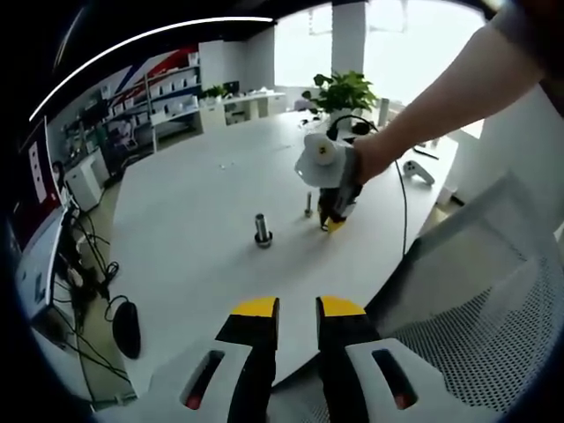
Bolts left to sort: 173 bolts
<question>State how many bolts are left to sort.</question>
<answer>There are 173 bolts left to sort.</answer>
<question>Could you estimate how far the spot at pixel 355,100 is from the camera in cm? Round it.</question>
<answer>Roughly 81 cm</answer>
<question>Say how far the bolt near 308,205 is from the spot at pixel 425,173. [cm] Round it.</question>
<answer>Roughly 44 cm</answer>
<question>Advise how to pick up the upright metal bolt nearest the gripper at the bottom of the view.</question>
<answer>Close the fingers gently around its upright shaft and lift it straight up so it doesn't tip over.</answer>
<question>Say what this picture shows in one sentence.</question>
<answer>A wide-angle view over a white table shows a person's arm reaching in with a handheld device near some upright metal bolts, with gripper fingers at the bottom edge.</answer>
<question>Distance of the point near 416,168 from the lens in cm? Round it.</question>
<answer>Roughly 53 cm</answer>
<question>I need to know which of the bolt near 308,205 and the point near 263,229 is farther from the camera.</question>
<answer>The bolt</answer>
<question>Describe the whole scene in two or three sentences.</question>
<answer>A large white table fills the middle of a bright room, with metal bolts standing on it and a leafy green plant toward its far side. An arm reaches in from the right holding a white and dark device with a cable. Shelves and another work surface are in the background, and cables and equipment sit to the left of the table.</answer>
